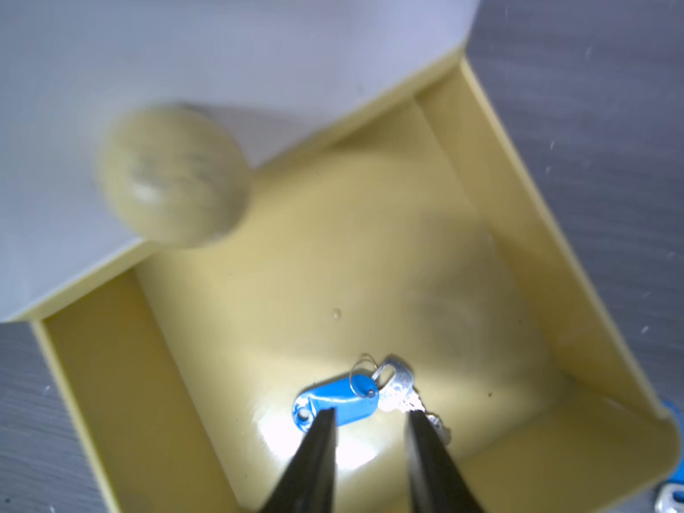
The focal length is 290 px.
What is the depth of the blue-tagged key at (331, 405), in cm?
15.6
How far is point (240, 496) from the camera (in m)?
0.15
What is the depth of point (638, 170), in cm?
15.9
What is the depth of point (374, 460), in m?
0.15
